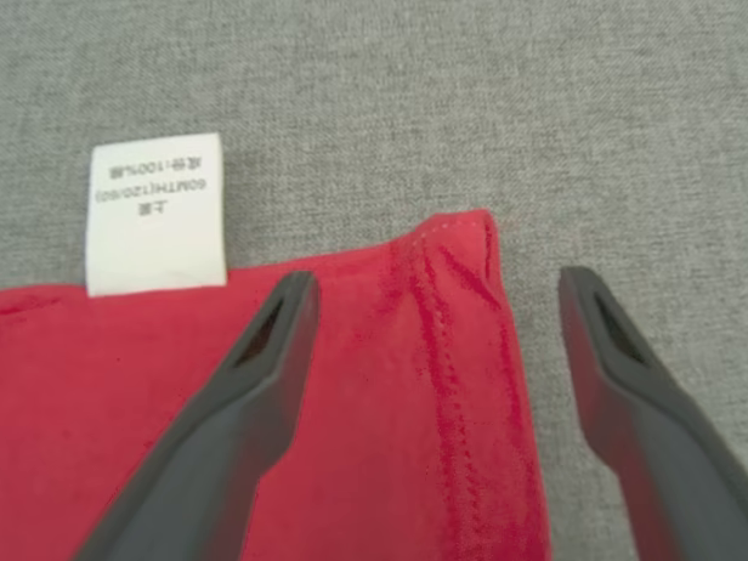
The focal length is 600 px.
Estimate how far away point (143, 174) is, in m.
0.121
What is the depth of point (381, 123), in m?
0.142
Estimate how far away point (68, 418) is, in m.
0.114
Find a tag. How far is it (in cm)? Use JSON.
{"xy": [153, 207], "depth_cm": 12.0}
